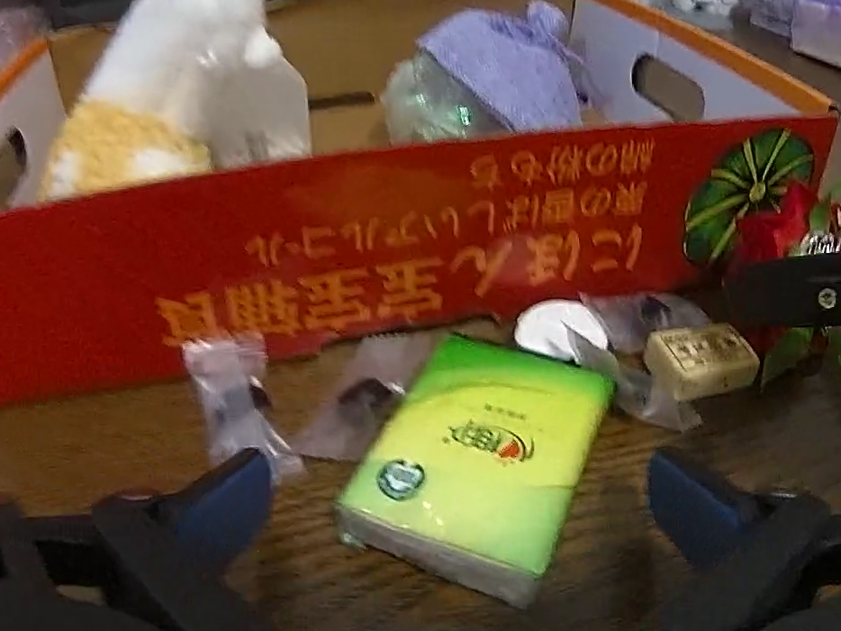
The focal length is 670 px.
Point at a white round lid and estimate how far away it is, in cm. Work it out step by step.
Position in the image: (556, 327)
Opposite edges: (515, 327), (606, 333)
Size in the image = √((606 − 515)² + (333 − 327)²) = 91 px
Actual size ≈ 2.8 cm
Depth = focal length × actual size / size in the image = 670 × 2.8 / 91 = 20.6 cm
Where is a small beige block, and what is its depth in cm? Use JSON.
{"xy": [700, 358], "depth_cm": 19.5}
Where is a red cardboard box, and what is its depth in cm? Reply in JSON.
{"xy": [322, 272], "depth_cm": 18.9}
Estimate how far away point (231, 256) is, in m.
0.176
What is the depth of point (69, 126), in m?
0.205
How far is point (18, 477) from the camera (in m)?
0.162
